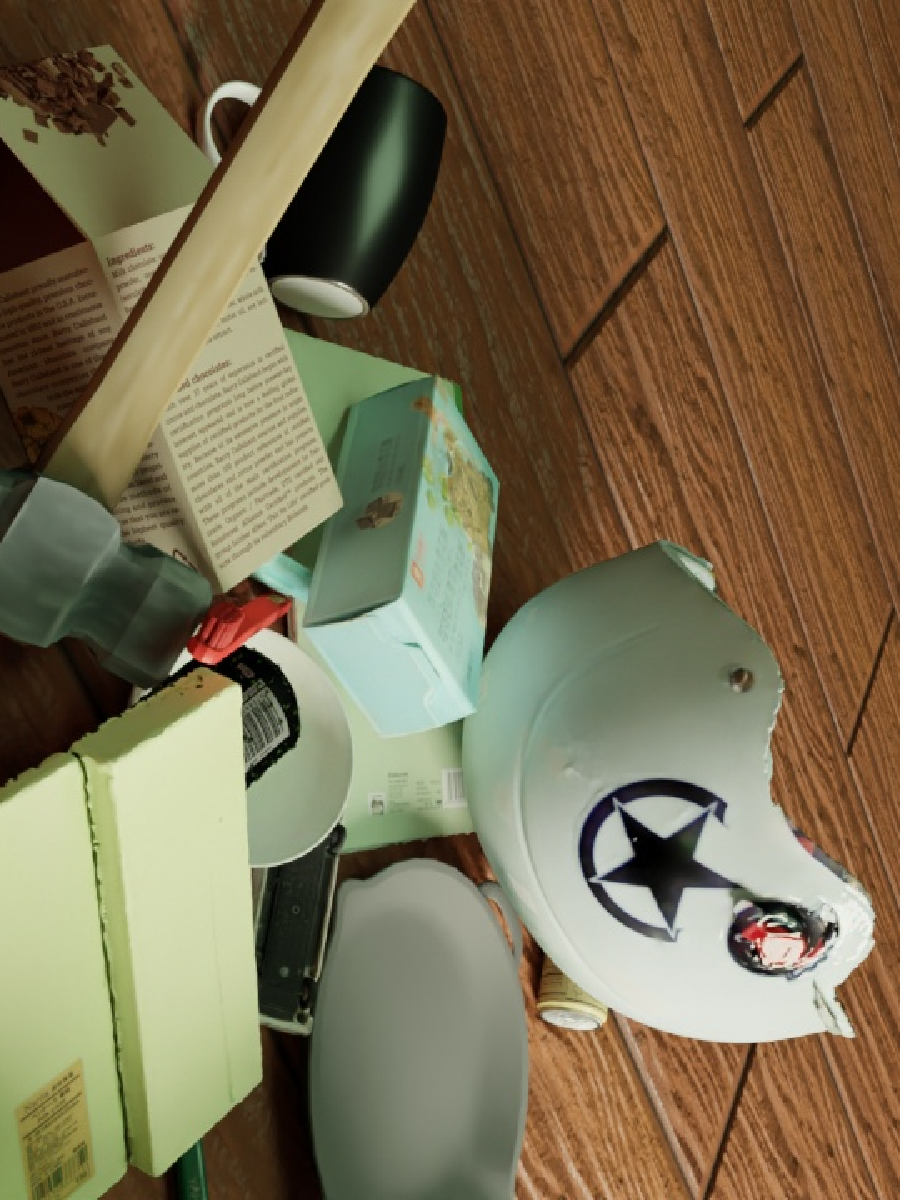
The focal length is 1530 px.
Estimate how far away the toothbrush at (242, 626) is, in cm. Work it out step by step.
Edges: (194, 660), (283, 596)
True size across the line of sight ~ 4.4 cm
Apparent size = sqrt((283 - 194)**2 + (660 - 596)**2) = 110 px
Depth = focal length * true size / apparent size = 1530 * 4.4 / 110 = 61.2 cm
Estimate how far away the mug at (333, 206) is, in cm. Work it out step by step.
Edges: (373, 67), (373, 308)
True size across the line of sight ~ 11.3 cm
Apparent size = 308 - 67 = 241 px
Depth = focal length * true size / apparent size = 1530 * 11.3 / 241 = 71.7 cm
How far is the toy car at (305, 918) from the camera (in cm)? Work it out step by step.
Edges: (336, 826), (304, 1034)
True size across the line of sight ~ 9.1 cm
Apparent size = sqrt((336 - 304)**2 + (1034 - 826)**2) = 210 px
Depth = focal length * true size / apparent size = 1530 * 9.1 / 210 = 66.3 cm
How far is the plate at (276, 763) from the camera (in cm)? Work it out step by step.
Edges: (265, 629), (311, 852)
True size across the line of sight ~ 9.5 cm
Apparent size = sqrt((311 - 265)**2 + (852 - 629)**2) = 228 px
Depth = focal length * true size / apparent size = 1530 * 9.5 / 228 = 63.8 cm
